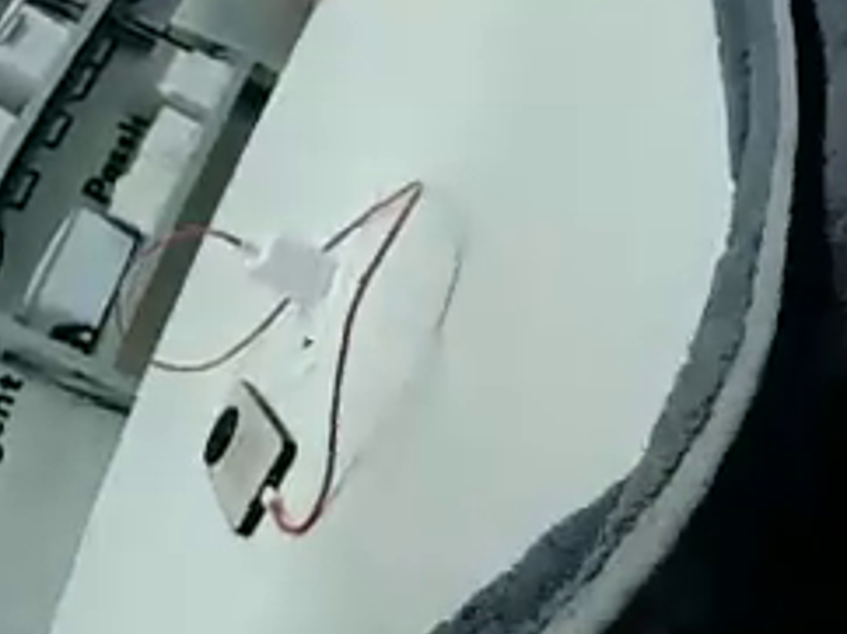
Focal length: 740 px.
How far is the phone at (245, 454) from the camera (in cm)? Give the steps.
Physical size ~ 8.5 cm
Endpoints: (217, 505), (270, 411)
Size in the image = sqrt((270 - 217)**2 + (505 - 411)**2) = 108 px
Depth = focal length * physical size / size in the image = 740 * 8.5 / 108 = 58.2 cm
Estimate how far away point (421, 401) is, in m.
0.388
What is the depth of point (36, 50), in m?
2.071
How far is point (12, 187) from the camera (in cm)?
259.6
